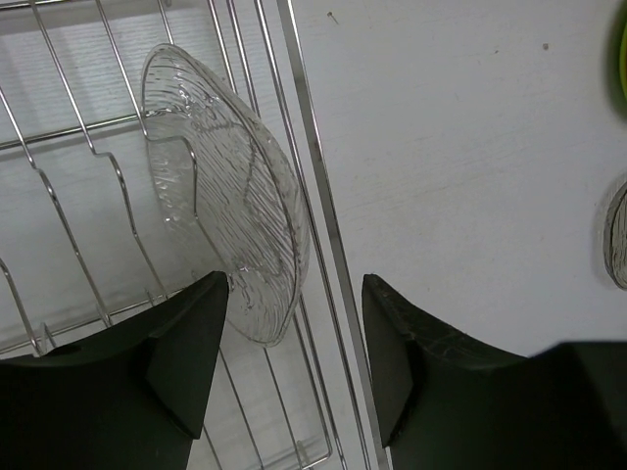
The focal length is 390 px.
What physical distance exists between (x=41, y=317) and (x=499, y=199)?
1.251ft

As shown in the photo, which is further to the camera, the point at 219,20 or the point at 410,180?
the point at 410,180

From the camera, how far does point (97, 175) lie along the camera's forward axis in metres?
0.240

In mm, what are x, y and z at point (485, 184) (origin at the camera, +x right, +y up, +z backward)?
(164, 49, -349)

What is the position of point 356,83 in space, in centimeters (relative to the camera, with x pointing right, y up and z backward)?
(3.7, 11.5, -28.5)

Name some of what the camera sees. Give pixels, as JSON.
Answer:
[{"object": "wire dish rack", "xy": [315, 196]}, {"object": "clear ribbed plate", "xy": [220, 196]}]

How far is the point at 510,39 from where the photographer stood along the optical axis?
32.1 centimetres

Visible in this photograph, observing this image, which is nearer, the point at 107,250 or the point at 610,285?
the point at 107,250

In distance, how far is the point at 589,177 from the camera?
39.4 centimetres

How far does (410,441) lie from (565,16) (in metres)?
0.407

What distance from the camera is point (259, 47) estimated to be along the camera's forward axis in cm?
25.6

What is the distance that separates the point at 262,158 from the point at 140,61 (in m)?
0.154

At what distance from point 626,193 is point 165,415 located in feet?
1.674

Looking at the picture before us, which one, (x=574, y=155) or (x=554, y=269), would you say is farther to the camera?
(x=554, y=269)

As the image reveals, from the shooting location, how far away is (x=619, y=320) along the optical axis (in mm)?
473

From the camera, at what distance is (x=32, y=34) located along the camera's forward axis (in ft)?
0.696

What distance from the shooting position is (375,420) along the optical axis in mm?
372

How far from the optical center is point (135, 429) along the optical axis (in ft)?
0.241
